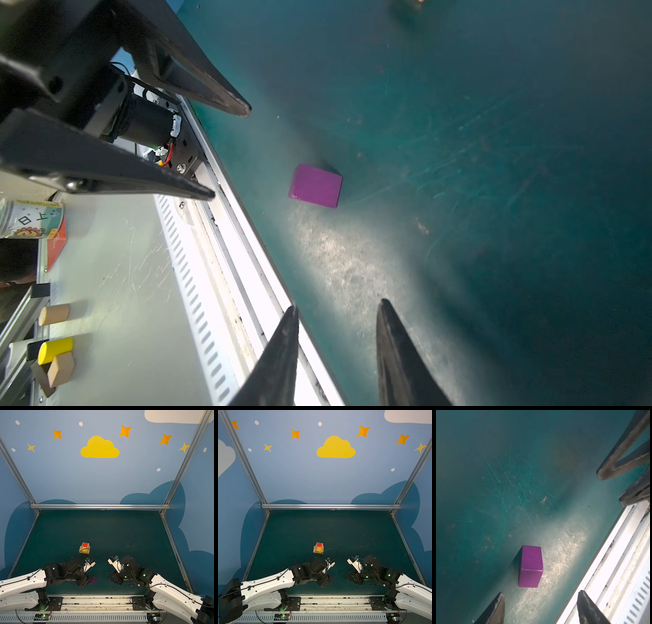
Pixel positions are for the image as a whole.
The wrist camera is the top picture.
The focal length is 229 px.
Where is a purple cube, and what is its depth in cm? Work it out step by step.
Location: (315, 185)
Edge pixels: (292, 179), (340, 190)
Size in pixels = √((340 − 292)² + (190 − 179)²) = 49 px
True size ≈ 4.4 cm
Distance from the camera = focal length × true size / size in pixels = 229 × 4.4 / 49 = 20.6 cm
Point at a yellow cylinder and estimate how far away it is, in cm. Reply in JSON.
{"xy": [55, 349], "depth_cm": 37.7}
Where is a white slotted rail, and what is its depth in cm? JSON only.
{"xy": [226, 246], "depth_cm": 27.1}
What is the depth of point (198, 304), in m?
0.264
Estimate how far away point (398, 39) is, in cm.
21.5
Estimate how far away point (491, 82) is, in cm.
16.9
